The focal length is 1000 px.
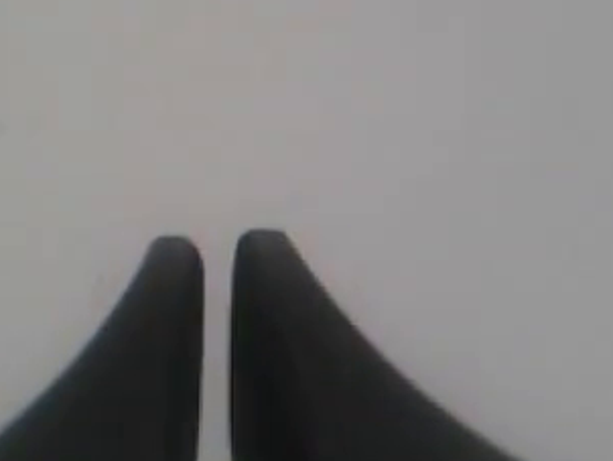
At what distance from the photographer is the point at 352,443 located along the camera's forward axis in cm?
7.4

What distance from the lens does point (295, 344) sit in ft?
0.297

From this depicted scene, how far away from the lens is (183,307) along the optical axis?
0.322ft

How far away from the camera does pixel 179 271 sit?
0.343 feet

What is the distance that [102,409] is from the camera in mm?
78
